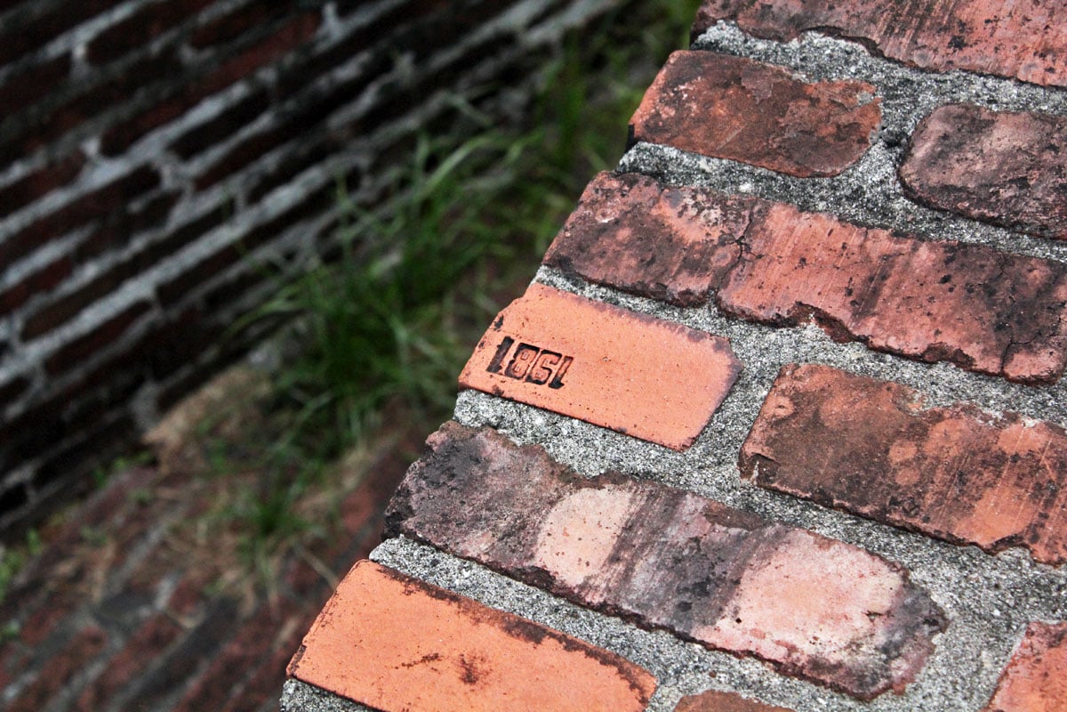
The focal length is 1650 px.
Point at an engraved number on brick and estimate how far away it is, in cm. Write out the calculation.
Position in the image: (529, 363)
Edge pixels: (493, 356), (565, 371)
Size in the image = √((565 - 493)² + (371 - 356)²) = 74 px
True size ≈ 2.9 cm
Depth = focal length × true size / size in the image = 1650 × 2.9 / 74 = 64.7 cm
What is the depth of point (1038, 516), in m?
0.57
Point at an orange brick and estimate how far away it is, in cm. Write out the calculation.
Position in the image: (605, 365)
Edge pixels: (481, 340), (726, 391)
Size in the image = √((726 - 481)² + (391 - 340)²) = 250 px
True size ≈ 9.6 cm
Depth = focal length × true size / size in the image = 1650 × 9.6 / 250 = 63.4 cm
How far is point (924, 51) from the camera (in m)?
0.67
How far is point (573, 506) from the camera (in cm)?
60.4
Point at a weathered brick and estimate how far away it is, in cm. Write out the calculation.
Position in the image: (672, 560)
Edge pixels: (407, 474), (928, 645)
Size in the image = √((928 - 407)² + (645 - 474)²) = 548 px
True size ≈ 19.5 cm
Depth = focal length × true size / size in the image = 1650 × 19.5 / 548 = 58.7 cm
